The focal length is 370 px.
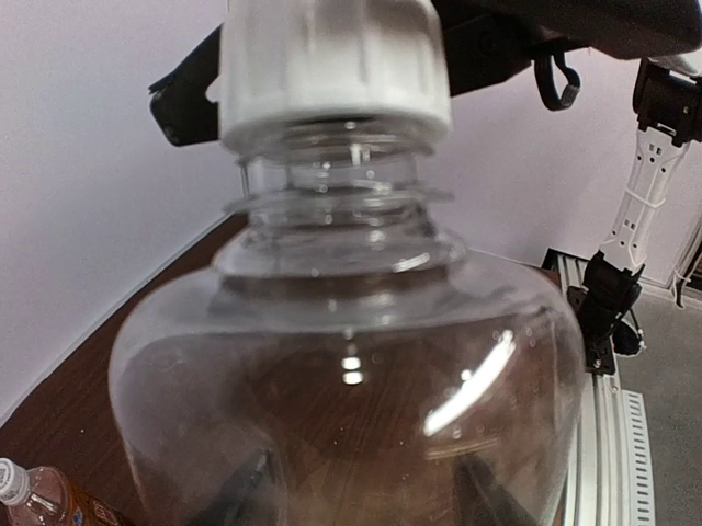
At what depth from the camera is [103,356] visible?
452mm

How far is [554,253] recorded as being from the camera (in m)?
0.703

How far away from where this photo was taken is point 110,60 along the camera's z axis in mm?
417

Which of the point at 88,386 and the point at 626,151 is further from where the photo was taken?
the point at 626,151

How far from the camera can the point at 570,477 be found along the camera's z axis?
333 millimetres

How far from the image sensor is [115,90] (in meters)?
0.449

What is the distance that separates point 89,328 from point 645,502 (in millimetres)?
835

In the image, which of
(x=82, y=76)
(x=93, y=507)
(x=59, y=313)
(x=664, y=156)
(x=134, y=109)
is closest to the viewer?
(x=93, y=507)

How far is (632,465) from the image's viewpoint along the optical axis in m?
0.329

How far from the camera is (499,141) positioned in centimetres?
61.4

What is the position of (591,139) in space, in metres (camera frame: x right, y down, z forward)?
(0.418, -0.243, 0.547)

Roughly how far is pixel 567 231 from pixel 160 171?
0.799 metres

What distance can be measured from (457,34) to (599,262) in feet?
1.524

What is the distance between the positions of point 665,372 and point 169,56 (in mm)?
1001

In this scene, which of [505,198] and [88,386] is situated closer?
[88,386]

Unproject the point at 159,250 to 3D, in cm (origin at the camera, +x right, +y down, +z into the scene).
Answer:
(-38.6, -4.6, 63.9)

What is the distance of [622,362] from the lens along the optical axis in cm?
46.4

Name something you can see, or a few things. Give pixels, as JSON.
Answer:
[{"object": "bottle", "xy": [351, 373]}]
